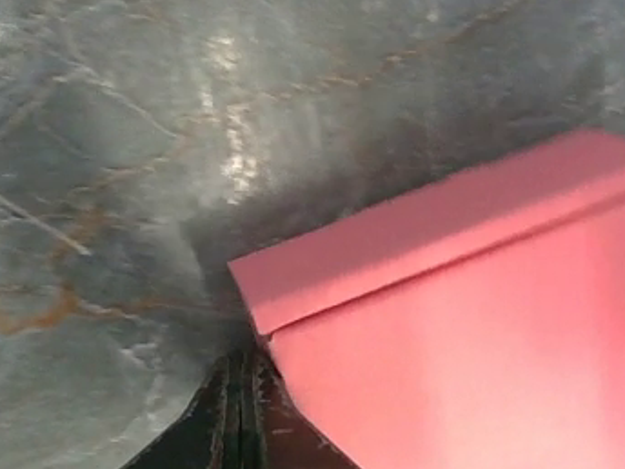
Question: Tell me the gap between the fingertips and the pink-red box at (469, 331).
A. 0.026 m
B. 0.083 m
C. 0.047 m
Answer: C.

